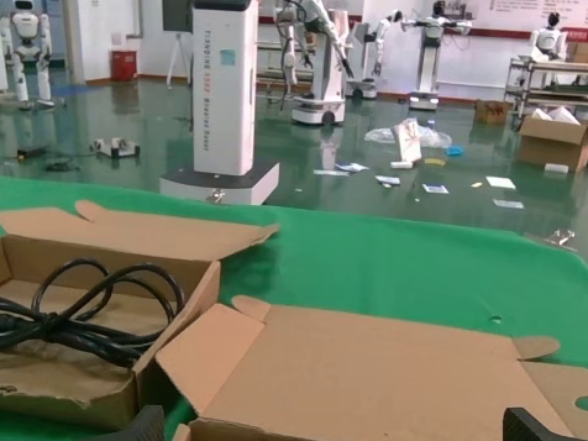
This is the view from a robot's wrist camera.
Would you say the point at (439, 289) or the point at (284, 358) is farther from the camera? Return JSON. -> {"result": "point at (439, 289)"}
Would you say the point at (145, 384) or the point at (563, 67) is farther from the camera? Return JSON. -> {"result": "point at (563, 67)"}
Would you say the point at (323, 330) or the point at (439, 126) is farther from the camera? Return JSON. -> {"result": "point at (439, 126)"}
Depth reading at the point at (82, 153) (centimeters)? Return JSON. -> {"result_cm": 399.7}
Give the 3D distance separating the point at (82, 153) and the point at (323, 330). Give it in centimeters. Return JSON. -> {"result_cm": 402.1}
